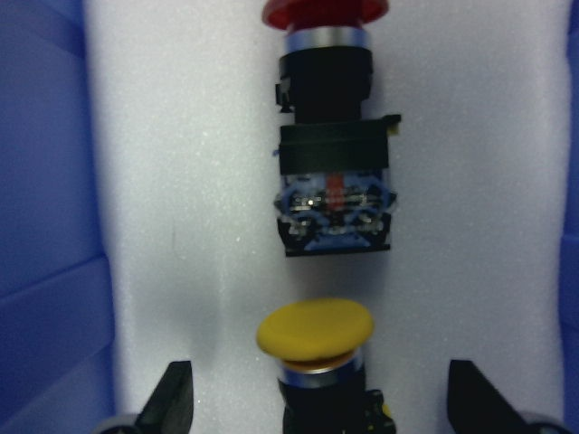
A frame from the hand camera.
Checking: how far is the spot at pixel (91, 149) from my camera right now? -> 0.150 m
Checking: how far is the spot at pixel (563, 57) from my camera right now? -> 0.145 m
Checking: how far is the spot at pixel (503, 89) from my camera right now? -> 0.147 m
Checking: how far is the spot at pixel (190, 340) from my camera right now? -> 0.158 m
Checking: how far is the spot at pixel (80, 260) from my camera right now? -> 0.142 m
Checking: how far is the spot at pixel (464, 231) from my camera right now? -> 0.153 m
